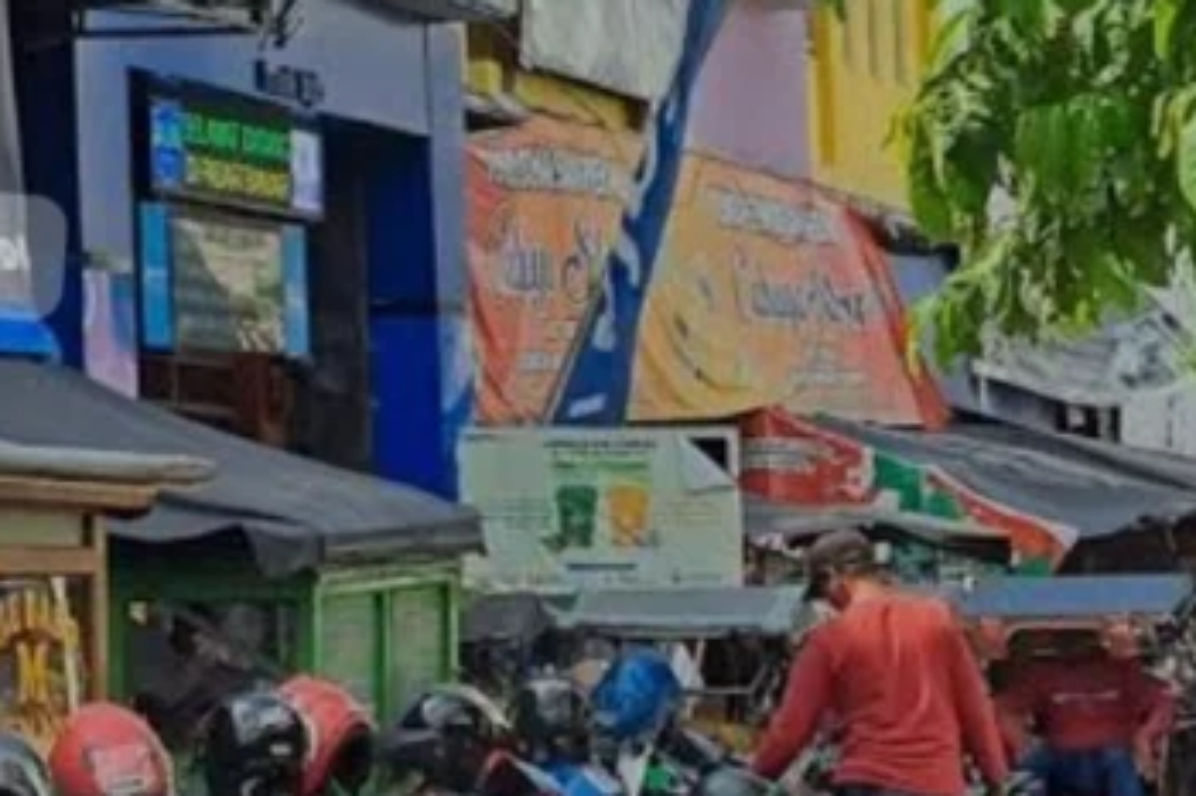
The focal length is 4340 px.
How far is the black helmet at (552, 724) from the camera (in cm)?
1223.4
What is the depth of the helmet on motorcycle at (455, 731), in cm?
1077.3
